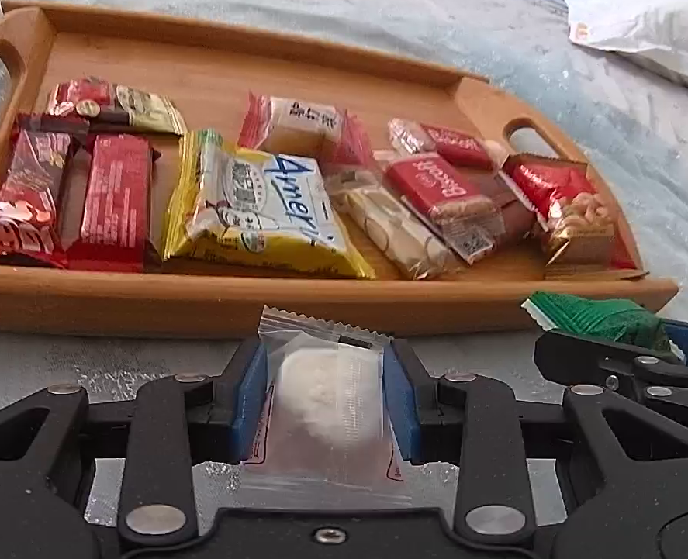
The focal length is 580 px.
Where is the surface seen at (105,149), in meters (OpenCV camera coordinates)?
(-0.101, -0.053, 0.227)

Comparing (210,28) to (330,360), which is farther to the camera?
(210,28)

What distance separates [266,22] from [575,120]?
28.3 centimetres

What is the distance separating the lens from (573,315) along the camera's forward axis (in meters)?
0.20

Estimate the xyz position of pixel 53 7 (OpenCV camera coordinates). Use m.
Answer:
(-0.188, -0.171, 0.311)

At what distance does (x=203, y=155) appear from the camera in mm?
229

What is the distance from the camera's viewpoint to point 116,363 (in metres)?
0.18

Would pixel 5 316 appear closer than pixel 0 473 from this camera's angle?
No

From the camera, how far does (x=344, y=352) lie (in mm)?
149

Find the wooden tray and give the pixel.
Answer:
[255, 301]

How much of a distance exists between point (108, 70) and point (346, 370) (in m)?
0.25

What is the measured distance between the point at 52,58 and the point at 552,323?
0.996ft

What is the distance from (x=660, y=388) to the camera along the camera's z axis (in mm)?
138

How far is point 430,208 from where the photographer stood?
0.28 meters

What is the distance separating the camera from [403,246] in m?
0.25

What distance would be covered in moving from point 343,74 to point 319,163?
150mm

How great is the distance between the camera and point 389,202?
10.45 inches

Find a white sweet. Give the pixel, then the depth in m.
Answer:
[324,409], 0.140 m

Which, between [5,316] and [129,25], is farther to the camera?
[129,25]
